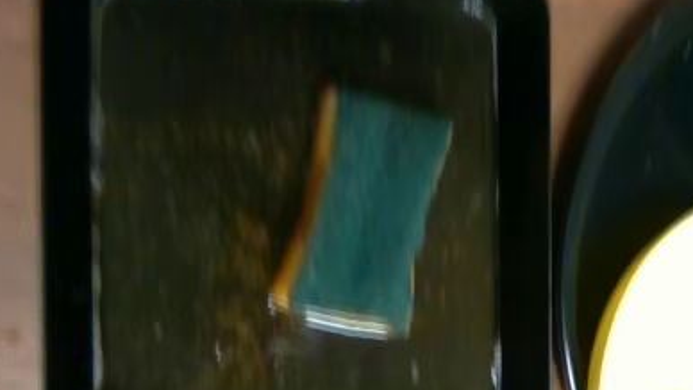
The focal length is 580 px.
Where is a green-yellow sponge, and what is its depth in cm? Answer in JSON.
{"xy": [374, 215], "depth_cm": 22.9}
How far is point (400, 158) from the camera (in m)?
0.231
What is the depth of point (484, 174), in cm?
26.8
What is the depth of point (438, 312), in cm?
26.4
